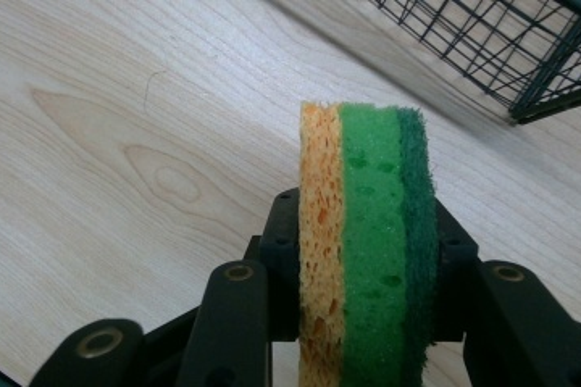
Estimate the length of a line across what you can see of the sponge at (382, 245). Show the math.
True size: about 2.8 cm
Opposite edges: (300, 245), (436, 245)
Apparent size = 436 - 300 = 136 px
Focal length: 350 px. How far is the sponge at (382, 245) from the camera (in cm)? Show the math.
Depth = focal length * true size / apparent size = 350 * 2.8 / 136 = 7.2 cm
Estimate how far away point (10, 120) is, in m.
0.179
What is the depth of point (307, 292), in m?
0.072
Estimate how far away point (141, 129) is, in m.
0.175
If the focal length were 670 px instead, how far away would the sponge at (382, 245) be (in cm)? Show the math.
Depth = focal length * true size / apparent size = 670 * 2.8 / 136 = 13.8 cm
